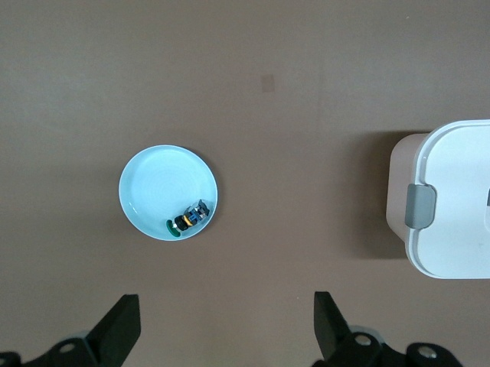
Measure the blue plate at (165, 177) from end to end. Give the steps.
Physical size ≈ 18.2 cm
Endpoints: (119, 193), (217, 193)
Apparent size = 217 - 119 = 98 px
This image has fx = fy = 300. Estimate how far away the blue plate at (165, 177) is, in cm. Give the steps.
Depth = focal length * physical size / apparent size = 300 * 18.2 / 98 = 55.7 cm
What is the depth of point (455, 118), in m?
0.536
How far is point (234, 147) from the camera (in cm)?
54.8
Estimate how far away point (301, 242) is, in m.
0.588
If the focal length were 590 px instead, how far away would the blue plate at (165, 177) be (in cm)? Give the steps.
Depth = focal length * physical size / apparent size = 590 * 18.2 / 98 = 109.6 cm
